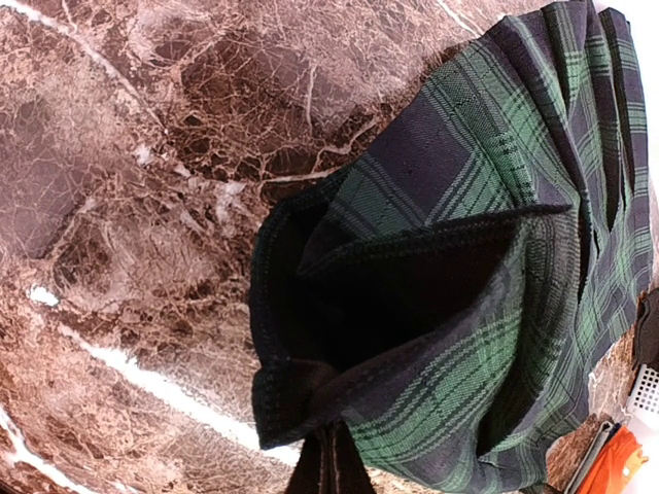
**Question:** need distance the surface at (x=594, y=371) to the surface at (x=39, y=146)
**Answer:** around 556 mm

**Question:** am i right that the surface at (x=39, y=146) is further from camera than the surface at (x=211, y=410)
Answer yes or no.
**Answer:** no

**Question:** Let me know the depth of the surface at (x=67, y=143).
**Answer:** around 121 mm

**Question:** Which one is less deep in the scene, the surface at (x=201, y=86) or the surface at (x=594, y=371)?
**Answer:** the surface at (x=201, y=86)

